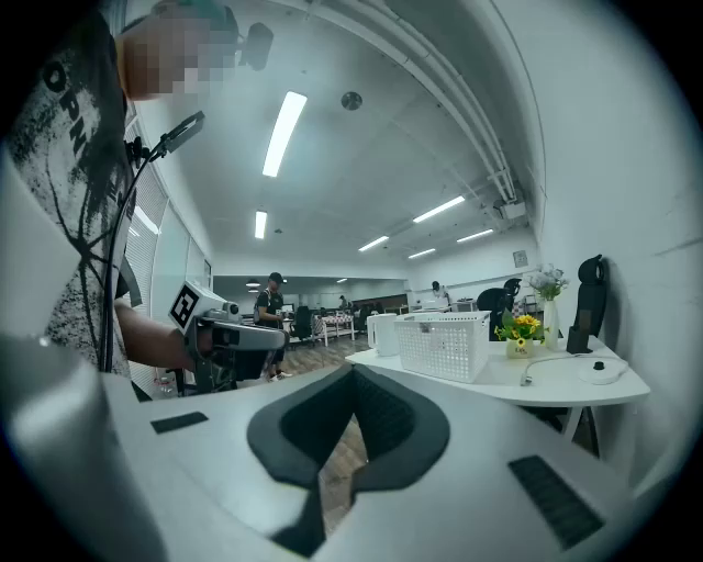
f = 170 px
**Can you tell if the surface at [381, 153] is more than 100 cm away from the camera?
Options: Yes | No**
Yes

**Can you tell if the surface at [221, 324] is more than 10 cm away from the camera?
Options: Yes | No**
Yes

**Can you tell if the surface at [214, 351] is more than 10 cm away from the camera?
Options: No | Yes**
Yes

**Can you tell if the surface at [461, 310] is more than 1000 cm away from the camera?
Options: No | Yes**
No

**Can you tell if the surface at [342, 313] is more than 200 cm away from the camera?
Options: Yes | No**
Yes

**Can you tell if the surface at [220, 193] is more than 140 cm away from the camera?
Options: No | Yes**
Yes

